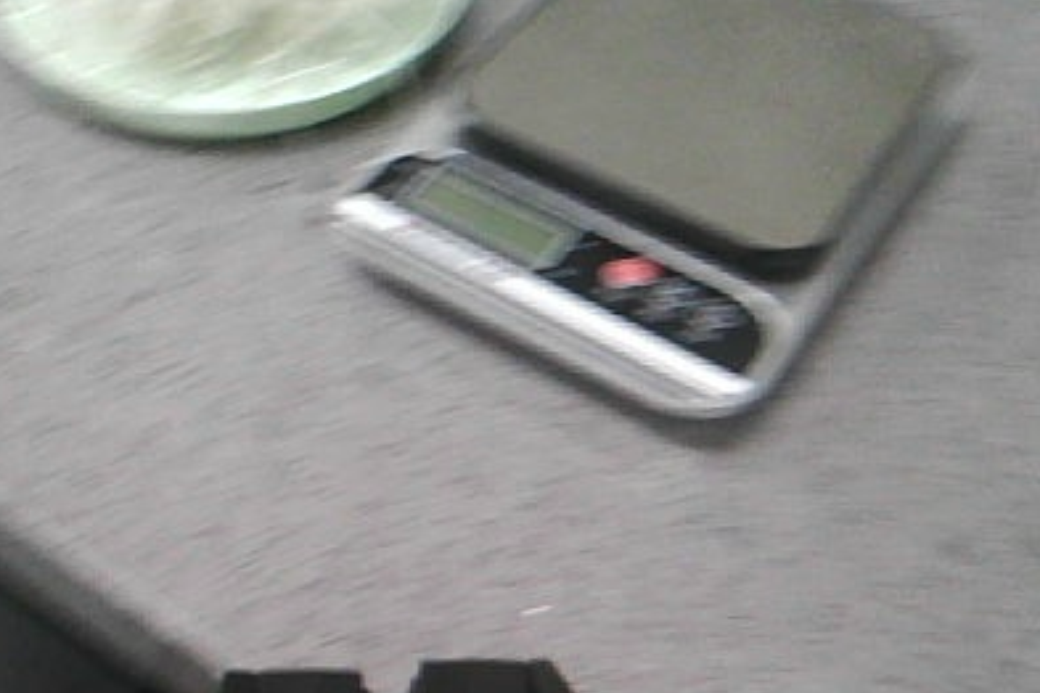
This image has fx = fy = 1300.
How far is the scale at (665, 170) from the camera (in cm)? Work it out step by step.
True size: about 14.5 cm
Opposite edges: (498, 38), (845, 285)
Apparent size = sqrt((845 - 498)^2 + (285 - 38)^2) = 426 px
Distance from the camera = focal length * true size / apparent size = 1300 * 14.5 / 426 = 44.2 cm
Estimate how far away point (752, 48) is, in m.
0.459
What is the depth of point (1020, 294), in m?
0.439
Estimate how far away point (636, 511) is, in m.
0.376
